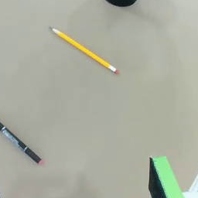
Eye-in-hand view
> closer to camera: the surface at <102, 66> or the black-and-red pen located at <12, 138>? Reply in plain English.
In the comparison between the surface at <102, 66> and the black-and-red pen located at <12, 138>, the closer to the camera is the black-and-red pen located at <12, 138>.
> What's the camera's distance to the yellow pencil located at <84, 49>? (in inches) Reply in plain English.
The camera is separated from the yellow pencil located at <84, 49> by 20.8 in.
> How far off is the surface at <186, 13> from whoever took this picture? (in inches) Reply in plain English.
Looking through the camera, the surface at <186, 13> is about 23.3 in away.
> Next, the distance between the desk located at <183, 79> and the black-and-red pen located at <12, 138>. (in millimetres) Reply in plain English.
From the desk located at <183, 79> to the black-and-red pen located at <12, 138> it is 343 mm.
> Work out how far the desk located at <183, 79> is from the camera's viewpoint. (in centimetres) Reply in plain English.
Relative to the camera, the desk located at <183, 79> sits at a depth of 54.2 cm.
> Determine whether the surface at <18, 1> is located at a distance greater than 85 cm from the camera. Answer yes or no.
no
